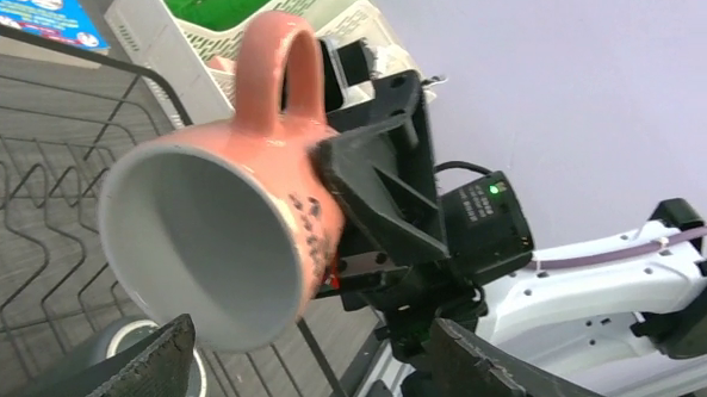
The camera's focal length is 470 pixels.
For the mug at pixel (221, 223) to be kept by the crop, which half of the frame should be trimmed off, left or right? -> Right.
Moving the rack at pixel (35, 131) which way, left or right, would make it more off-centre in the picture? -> Left.
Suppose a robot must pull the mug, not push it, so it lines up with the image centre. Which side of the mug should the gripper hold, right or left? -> Right.
